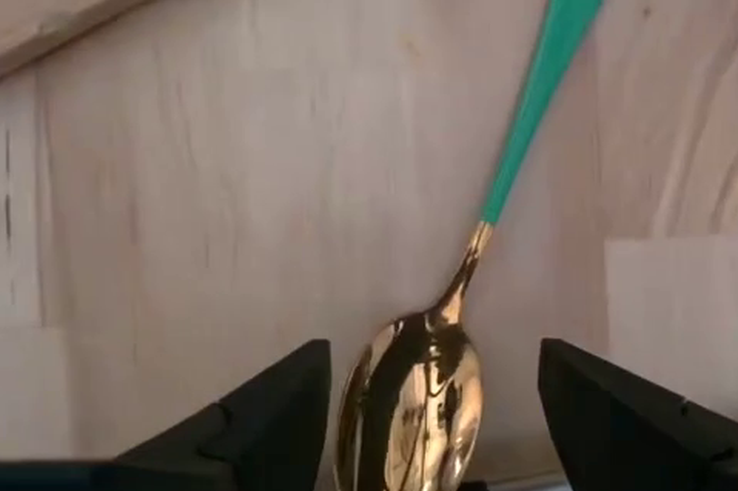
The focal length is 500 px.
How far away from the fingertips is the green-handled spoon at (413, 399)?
0.4in
